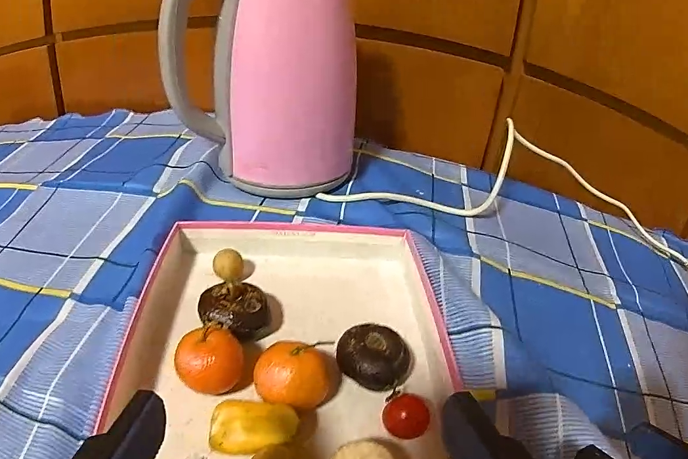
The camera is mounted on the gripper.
The width of the dark wrinkly fruit located at (372, 354) is 44 millimeters.
Between the dark wrinkly fruit located at (372, 354) and the little red tomato located at (405, 416), the distance is 42 millimeters.
Measured from the camera, the dark wrinkly fruit located at (372, 354) is 225 millimeters away.
